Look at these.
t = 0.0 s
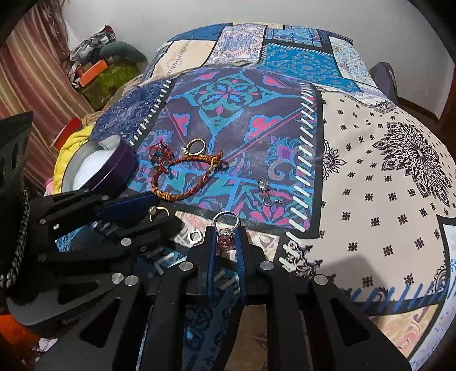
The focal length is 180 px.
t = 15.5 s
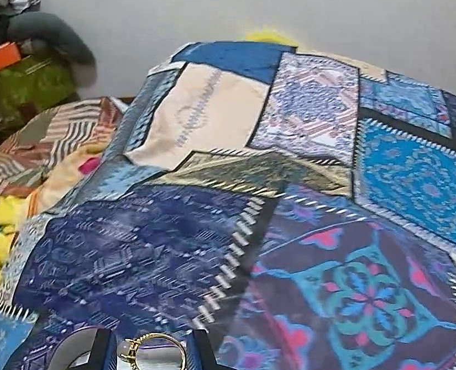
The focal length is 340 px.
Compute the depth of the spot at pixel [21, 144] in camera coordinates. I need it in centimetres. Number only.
95.2

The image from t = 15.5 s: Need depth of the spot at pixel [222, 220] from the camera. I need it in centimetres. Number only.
28.3

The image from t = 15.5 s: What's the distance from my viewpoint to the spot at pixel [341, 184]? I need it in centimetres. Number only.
38.3

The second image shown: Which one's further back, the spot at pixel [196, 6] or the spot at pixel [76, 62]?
spot at pixel [76, 62]

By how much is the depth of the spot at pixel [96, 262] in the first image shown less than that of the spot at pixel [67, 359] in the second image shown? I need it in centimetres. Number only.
9.6

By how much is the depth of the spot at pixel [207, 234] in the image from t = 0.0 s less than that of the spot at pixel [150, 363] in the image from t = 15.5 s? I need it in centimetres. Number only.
7.2

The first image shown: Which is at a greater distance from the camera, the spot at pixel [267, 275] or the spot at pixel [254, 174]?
spot at pixel [254, 174]

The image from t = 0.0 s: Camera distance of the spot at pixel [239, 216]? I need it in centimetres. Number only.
13.1

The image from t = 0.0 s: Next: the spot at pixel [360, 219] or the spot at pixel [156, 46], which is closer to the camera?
spot at pixel [360, 219]

